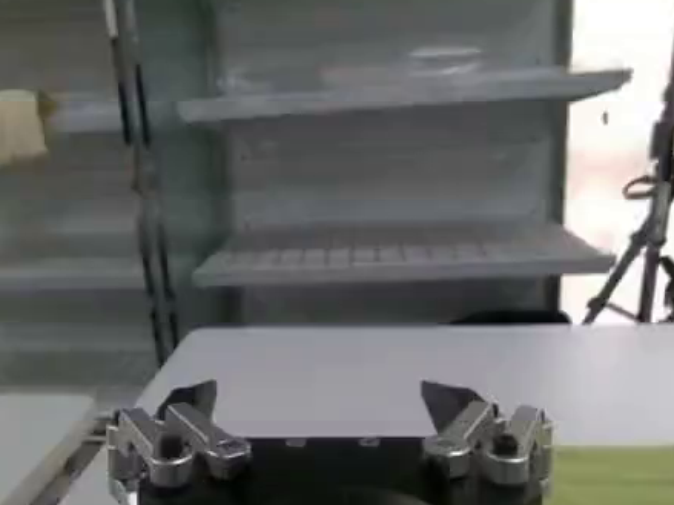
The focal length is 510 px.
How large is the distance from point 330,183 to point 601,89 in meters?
0.673

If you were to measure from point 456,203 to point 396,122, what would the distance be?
10.87 inches

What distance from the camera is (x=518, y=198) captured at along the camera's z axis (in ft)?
4.672

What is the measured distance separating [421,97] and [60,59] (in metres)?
1.051

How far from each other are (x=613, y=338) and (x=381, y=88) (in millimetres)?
646

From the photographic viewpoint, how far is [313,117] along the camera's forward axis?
1387 mm

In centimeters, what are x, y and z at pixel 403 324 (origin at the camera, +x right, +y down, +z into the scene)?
(18.5, 20.7, 146.8)

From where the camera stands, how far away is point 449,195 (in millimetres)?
1426

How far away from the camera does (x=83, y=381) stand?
1.367 metres

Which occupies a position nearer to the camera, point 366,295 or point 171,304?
point 171,304

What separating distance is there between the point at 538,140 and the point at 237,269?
0.859 metres

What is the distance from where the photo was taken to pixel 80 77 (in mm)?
1403

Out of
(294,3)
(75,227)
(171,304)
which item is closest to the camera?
(171,304)

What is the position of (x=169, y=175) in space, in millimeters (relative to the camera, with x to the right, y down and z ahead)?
(-354, -161, 1045)

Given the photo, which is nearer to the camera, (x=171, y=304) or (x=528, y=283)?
(x=171, y=304)

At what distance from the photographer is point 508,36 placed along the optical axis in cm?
135.9

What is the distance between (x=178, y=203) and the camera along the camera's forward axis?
3.608ft

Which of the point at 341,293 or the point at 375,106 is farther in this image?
the point at 341,293

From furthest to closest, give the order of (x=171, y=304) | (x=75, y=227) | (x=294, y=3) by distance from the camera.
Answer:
(x=75, y=227) > (x=294, y=3) > (x=171, y=304)

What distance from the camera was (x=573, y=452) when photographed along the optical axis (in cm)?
40.8

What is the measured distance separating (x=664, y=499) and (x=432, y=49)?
1.226 metres

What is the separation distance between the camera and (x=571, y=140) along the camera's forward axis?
1401 millimetres

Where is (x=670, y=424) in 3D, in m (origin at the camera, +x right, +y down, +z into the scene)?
(0.276, 0.144, 0.442)
